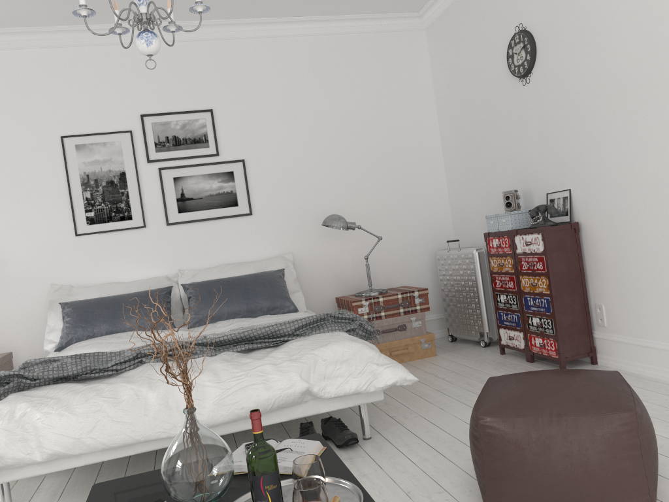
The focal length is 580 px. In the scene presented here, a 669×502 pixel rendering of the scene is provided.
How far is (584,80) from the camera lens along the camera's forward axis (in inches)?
140

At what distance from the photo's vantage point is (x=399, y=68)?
5414 millimetres

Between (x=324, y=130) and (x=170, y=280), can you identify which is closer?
(x=170, y=280)

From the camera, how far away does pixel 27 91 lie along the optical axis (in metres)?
4.60

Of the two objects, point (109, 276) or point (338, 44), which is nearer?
point (109, 276)

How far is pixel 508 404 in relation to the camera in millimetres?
2015

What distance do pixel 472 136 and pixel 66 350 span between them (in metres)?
3.55

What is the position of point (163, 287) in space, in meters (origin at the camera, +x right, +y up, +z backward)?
(-1.36, -0.29, -4.61)

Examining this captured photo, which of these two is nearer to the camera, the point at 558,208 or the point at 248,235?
the point at 558,208

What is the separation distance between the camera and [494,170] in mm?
4665

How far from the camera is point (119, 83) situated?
4.78 meters

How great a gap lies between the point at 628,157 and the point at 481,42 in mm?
1788

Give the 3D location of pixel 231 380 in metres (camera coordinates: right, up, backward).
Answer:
(-0.48, -0.60, -2.69)

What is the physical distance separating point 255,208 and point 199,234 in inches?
20.6

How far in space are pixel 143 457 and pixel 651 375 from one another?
291 cm

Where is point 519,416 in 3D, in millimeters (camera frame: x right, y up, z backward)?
(619, -556, -1944)

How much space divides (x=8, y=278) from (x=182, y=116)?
1892 mm

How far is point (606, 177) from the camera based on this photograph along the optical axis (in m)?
3.48

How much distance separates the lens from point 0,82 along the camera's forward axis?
4556 mm

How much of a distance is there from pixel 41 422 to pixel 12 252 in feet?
8.31

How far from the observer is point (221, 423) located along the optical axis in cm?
262

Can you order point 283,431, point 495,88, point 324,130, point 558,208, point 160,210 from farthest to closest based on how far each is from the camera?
point 324,130
point 160,210
point 495,88
point 558,208
point 283,431

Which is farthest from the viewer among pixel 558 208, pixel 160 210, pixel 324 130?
pixel 324 130
